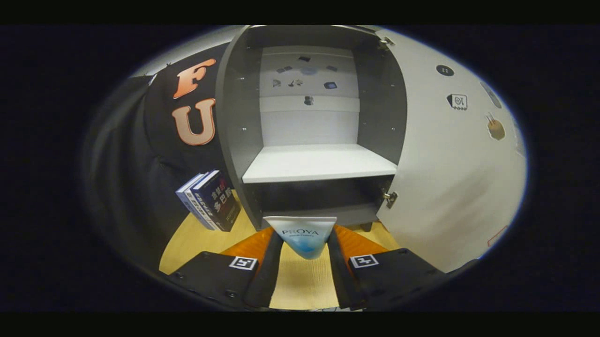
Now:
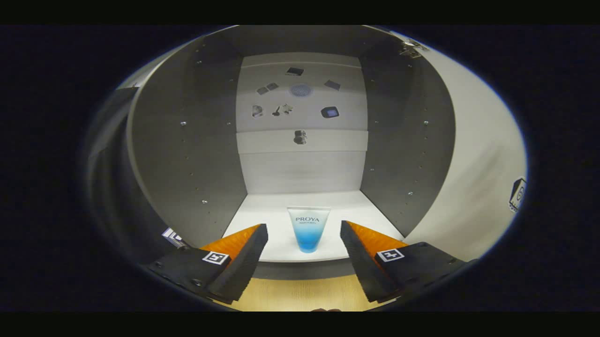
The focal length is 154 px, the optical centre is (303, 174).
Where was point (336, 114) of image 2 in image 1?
[335, 86]
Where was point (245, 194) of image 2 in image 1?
[263, 147]
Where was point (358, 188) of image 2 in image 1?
[355, 143]
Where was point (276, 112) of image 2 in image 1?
[291, 84]
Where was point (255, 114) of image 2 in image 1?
[275, 85]
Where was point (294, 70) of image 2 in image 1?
[303, 58]
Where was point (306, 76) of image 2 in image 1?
[312, 62]
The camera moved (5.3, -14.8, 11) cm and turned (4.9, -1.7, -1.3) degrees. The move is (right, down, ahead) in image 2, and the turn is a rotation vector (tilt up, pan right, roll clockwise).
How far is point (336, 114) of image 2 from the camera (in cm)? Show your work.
Same point in image 1: (335, 86)
Lens distortion: too large to triangulate
Estimated depth ~ 41.4 cm
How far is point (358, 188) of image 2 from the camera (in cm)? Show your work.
Same point in image 1: (355, 143)
Lens distortion: too large to triangulate
Estimated depth ~ 51.0 cm
